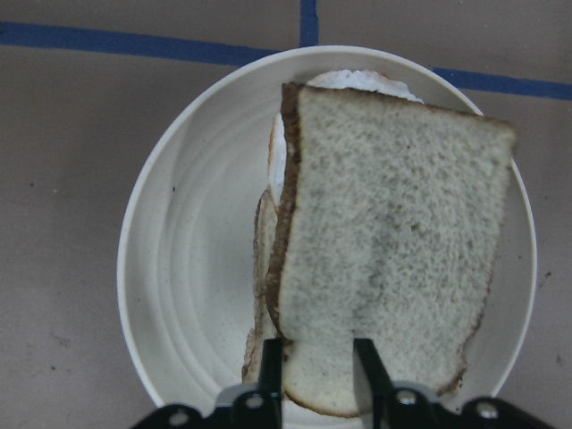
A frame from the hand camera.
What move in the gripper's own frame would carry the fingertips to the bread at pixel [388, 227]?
right 2.9 centimeters, up 5.1 centimeters and forward 1.4 centimeters
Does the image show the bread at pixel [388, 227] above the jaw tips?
yes
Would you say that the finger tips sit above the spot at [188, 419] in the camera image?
yes
